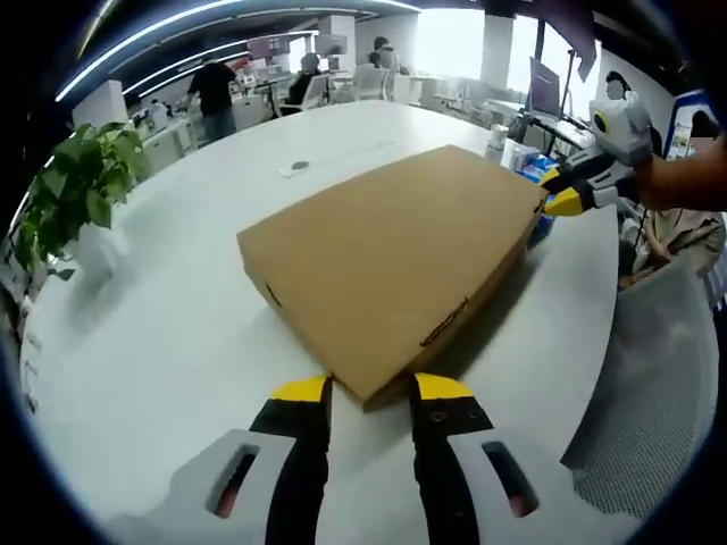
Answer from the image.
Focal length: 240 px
nearest pick (pixel (209, 186), pixel (425, 111)): pixel (209, 186)
pixel (414, 80) depth from viewpoint: 3.4m
pixel (404, 97) depth estimate: 3.5m
pixel (520, 94) depth from viewpoint: 2.7m
distance between pixel (425, 111) and pixel (414, 80): 3.9m
distance camera to pixel (322, 83): 1.9m
